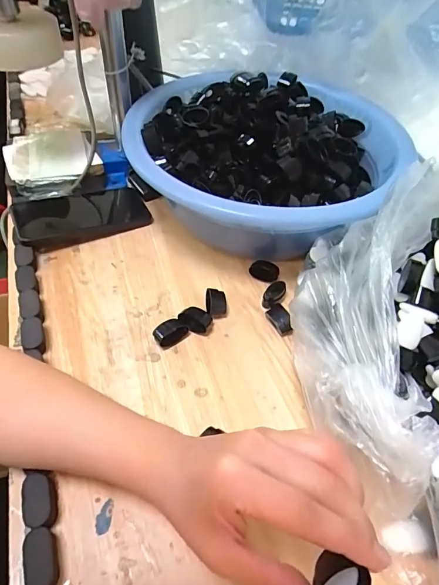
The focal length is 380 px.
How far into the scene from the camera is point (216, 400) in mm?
352

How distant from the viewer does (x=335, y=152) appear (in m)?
0.484

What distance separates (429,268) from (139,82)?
1.519 ft

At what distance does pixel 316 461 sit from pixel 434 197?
28.7 centimetres

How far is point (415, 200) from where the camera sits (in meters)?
0.344

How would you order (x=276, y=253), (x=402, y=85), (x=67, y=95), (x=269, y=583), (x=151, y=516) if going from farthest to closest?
(x=67, y=95) → (x=402, y=85) → (x=276, y=253) → (x=151, y=516) → (x=269, y=583)

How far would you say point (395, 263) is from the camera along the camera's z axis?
33.5 cm

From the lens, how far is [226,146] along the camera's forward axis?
0.533 m

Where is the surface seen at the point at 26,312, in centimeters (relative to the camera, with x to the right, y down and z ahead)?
(-19.5, 2.0, 38.4)

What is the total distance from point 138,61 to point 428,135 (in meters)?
0.441

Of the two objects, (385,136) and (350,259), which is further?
(385,136)

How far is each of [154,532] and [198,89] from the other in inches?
23.61

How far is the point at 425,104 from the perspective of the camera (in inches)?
20.91

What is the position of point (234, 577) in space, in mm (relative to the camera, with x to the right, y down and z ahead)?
(8, 148, 198)

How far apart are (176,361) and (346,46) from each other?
1.777 feet

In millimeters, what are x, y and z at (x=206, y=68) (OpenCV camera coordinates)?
(-20, -363, 615)

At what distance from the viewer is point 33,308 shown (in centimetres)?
38.7

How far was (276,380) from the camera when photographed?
0.368 m

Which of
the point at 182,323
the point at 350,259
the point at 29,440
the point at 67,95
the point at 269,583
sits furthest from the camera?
the point at 67,95

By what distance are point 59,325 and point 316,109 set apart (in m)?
0.473

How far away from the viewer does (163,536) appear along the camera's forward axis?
0.917ft

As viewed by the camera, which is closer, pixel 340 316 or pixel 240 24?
pixel 340 316

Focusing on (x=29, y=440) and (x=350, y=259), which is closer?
(x=29, y=440)
